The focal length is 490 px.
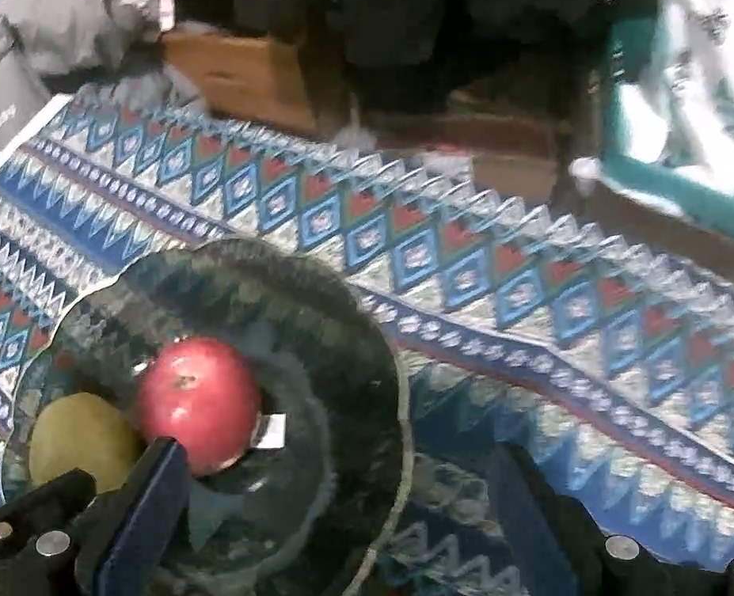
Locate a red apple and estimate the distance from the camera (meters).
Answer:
[198, 413], 0.223 meters

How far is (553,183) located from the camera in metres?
0.620

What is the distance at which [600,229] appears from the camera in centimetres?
28.4

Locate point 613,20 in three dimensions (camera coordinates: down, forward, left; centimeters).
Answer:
(-30.8, 42.7, -27.6)

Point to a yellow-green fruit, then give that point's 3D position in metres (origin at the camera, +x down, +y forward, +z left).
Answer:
[83,445], at (0.078, 0.221, 0.151)

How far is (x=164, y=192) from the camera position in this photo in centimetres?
36.5

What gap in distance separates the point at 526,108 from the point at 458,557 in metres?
0.678

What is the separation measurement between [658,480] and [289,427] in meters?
0.216

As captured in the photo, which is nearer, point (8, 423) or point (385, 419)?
point (385, 419)

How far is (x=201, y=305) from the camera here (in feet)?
1.040

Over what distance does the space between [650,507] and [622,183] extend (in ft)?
0.924

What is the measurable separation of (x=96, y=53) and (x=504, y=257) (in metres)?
0.734

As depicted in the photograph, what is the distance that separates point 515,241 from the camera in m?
0.299

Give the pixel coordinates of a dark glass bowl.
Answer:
(387, 366)

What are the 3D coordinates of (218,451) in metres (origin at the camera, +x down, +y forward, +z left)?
(0.078, 0.231, 0.075)

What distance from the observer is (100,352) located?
30.9 cm

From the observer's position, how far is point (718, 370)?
246 mm

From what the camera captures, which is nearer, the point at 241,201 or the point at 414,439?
the point at 414,439

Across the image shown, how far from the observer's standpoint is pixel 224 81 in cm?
82.8

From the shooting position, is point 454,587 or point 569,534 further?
point 454,587
